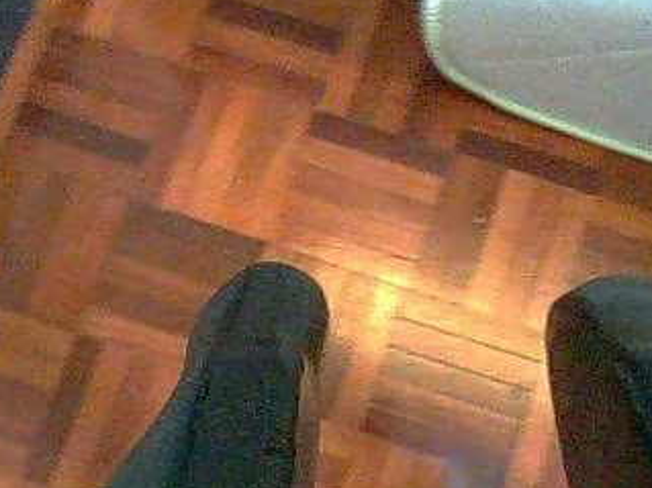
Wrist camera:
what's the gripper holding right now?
nothing, it's empty

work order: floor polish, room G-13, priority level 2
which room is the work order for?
room G-13

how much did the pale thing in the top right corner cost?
i can't tell its price from a photo.

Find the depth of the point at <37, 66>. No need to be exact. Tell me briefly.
The depth at the point at <37, 66> is 73 centimeters.

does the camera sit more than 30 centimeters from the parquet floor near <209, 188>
yes

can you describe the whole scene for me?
the camera looks down at a reddish-brown wooden parquet floor, with a bright patch of light near the middle. two dark gripper fingers reach in from the bottom, with nothing between them but floor. a pale object with a rounded edge is partly visible at the top right, and there's a bit of something dark at the top left.

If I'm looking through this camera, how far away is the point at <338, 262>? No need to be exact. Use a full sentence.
The distance from the camera to the point at <338, 262> comes out to 68 centimeters.

